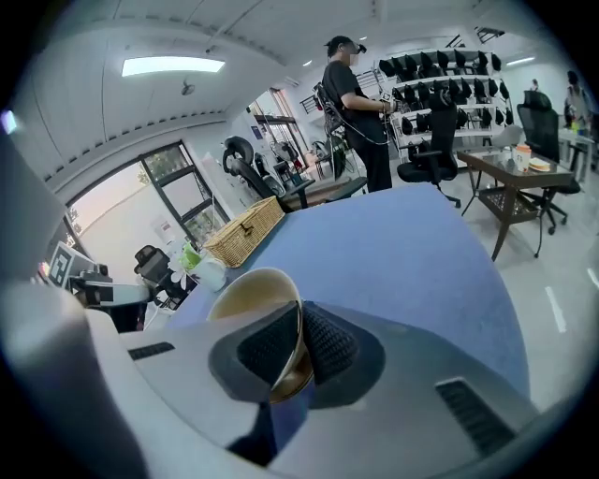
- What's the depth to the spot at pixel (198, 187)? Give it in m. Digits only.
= 2.63
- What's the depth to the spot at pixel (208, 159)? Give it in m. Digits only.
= 2.22
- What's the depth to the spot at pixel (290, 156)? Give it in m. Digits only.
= 4.08
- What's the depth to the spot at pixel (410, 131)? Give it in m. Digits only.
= 1.37
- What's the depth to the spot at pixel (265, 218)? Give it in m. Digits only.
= 0.50
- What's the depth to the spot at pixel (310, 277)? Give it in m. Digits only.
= 0.25
